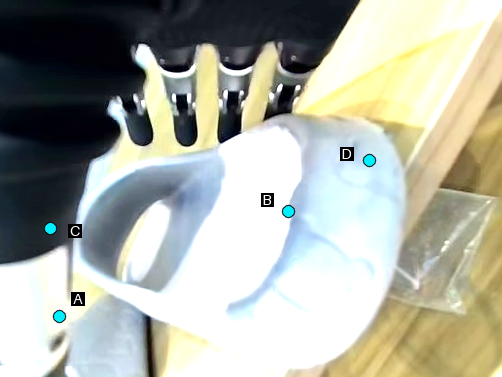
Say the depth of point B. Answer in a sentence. Point B appears at a camera distance of 9 cm.
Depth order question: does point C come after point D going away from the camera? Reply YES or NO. NO
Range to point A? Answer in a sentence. The camera is separated from point A by 7 cm.
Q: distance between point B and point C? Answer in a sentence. The estimated distance from point C to point B is 6 cm.
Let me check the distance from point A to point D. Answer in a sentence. The distance of point A from point D is about 9 cm.
